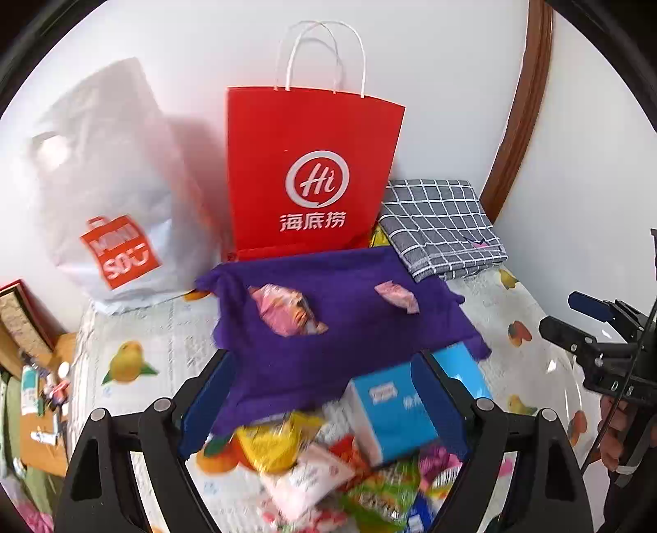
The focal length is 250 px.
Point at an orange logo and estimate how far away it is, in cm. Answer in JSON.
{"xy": [122, 253], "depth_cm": 23.4}
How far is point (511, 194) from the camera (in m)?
0.554
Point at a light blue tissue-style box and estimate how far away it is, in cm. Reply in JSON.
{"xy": [390, 417], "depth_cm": 20.1}
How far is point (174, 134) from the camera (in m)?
0.277
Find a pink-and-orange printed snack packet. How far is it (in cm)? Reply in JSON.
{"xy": [287, 311], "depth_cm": 28.4}
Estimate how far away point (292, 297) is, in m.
0.285
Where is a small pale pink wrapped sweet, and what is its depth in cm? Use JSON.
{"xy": [396, 297], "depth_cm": 36.2}
